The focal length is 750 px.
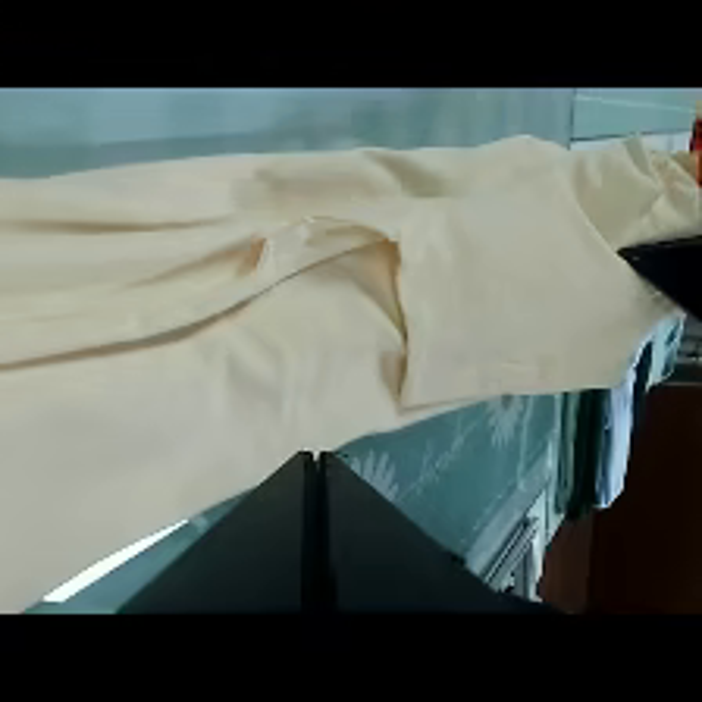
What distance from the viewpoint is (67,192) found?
272 mm

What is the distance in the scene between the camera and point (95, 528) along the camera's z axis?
11.92 inches

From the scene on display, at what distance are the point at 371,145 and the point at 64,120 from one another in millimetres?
225

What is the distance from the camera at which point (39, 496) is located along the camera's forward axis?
0.278m

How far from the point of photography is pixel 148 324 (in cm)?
31.0

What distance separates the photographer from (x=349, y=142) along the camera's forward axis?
429mm

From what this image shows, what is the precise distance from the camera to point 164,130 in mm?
307

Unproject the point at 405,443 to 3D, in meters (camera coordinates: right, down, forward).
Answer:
(0.059, 0.060, 0.562)

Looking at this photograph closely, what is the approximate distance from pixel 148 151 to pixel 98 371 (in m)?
0.090

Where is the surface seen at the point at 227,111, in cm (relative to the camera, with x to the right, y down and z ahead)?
(-4.5, -11.3, 33.8)

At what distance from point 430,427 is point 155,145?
0.357 m

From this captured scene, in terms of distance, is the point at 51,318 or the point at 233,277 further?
the point at 233,277

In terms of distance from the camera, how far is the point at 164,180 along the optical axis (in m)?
0.311

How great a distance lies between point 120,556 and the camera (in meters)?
0.319

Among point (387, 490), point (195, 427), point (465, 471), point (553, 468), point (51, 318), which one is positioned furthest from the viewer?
point (553, 468)

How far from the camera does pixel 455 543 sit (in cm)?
67.7

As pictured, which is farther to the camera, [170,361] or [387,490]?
[387,490]

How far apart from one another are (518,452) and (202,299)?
0.553 metres

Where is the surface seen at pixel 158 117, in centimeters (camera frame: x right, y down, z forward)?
(-6.8, -9.9, 30.3)

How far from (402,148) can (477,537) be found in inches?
15.87

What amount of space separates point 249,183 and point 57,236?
11.0 cm

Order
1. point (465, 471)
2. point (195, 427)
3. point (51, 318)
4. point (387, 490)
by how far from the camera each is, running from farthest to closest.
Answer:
point (465, 471), point (387, 490), point (195, 427), point (51, 318)

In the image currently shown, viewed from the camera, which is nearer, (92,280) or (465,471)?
(92,280)
